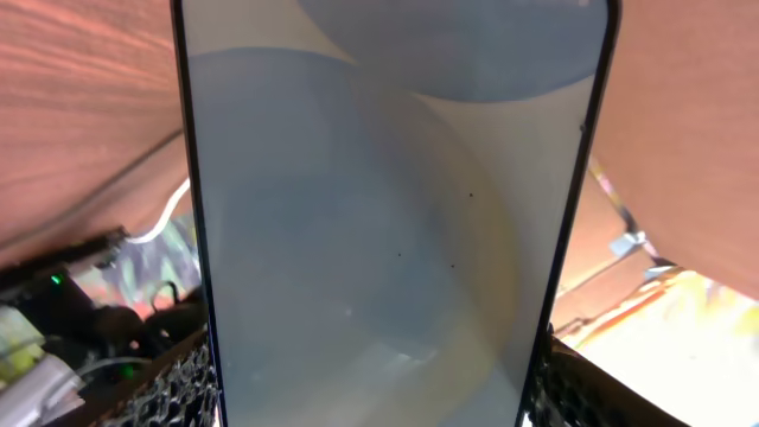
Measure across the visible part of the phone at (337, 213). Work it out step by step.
Physical size ~ 7.8 cm
Endpoints: (195, 213), (573, 213)
Apparent size = 573 - 195 = 378 px
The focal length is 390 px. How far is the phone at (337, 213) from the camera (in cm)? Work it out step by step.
Depth = focal length * physical size / apparent size = 390 * 7.8 / 378 = 8.0 cm
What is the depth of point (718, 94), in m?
0.41
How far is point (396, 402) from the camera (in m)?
0.09
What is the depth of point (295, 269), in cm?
8.1
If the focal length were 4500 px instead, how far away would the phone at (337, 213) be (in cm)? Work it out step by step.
Depth = focal length * physical size / apparent size = 4500 * 7.8 / 378 = 92.9 cm
